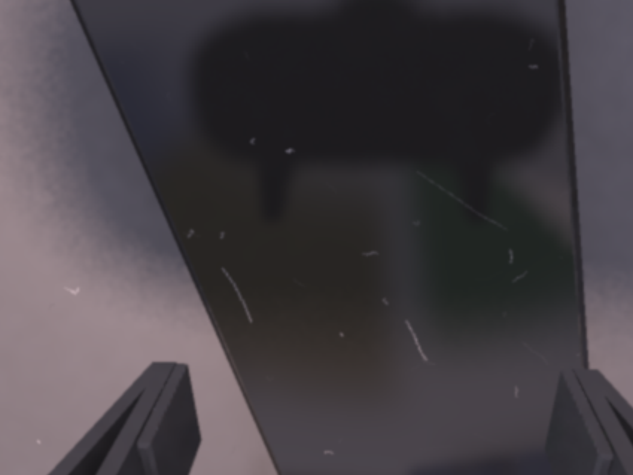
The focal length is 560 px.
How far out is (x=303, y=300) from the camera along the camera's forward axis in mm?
111

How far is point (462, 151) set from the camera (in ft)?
0.312

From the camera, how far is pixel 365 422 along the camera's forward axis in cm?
12.4

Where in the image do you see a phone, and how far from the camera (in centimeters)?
[356,170], 9.8 centimeters

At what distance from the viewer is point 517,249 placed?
0.102 m

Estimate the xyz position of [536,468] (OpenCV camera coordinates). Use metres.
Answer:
(0.051, 0.053, 0.126)

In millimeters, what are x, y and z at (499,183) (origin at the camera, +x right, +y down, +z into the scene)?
(32, -9, 97)

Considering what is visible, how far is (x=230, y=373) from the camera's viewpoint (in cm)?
13.2

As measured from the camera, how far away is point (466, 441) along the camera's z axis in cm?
12.4

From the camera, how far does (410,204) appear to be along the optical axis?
0.100m

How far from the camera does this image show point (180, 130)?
0.098m
